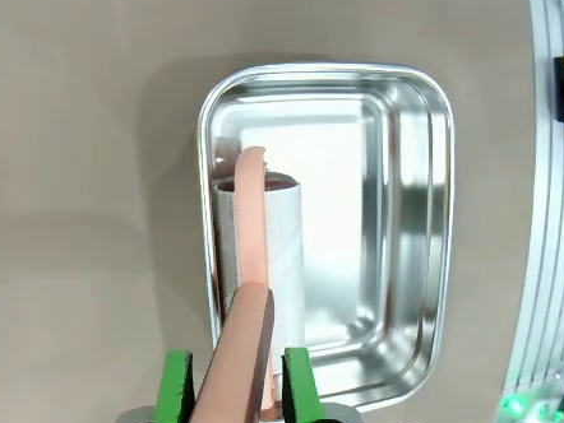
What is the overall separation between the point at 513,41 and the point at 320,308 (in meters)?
0.231

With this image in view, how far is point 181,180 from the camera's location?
25.1 cm

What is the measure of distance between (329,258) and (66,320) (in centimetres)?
16.3

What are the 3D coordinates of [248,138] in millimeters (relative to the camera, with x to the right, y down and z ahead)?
(-18, -40, 252)

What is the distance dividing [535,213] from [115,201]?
47.9 centimetres

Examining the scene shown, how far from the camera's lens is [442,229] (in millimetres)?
238

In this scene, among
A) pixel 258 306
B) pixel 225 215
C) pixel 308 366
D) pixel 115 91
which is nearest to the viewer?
pixel 308 366

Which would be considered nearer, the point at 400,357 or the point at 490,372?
the point at 400,357

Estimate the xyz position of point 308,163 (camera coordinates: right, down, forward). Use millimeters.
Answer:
(15, -27, 265)

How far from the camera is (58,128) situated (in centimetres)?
22.7

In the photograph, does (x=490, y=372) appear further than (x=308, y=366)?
Yes

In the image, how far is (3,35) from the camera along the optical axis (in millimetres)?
208

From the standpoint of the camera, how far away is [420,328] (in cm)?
26.1

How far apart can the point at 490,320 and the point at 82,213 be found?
0.300 m

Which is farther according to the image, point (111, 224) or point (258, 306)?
point (111, 224)

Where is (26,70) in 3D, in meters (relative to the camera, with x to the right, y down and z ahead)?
(-0.135, -0.079, 0.216)

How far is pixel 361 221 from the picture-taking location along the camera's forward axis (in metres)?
0.282

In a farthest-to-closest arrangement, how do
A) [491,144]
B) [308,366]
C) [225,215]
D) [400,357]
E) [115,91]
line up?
[491,144] → [400,357] → [115,91] → [225,215] → [308,366]

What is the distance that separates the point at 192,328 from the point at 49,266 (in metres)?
0.093

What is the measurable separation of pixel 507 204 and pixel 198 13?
0.796ft

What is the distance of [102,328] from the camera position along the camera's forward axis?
255 millimetres

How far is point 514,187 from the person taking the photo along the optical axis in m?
0.311

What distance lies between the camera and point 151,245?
0.830ft
